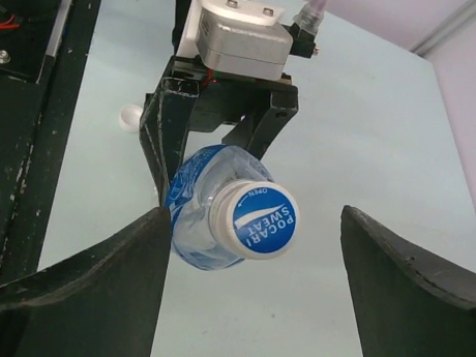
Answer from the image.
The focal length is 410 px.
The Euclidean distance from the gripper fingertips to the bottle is 8 millimeters.
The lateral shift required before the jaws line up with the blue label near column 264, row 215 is 4 millimeters right.
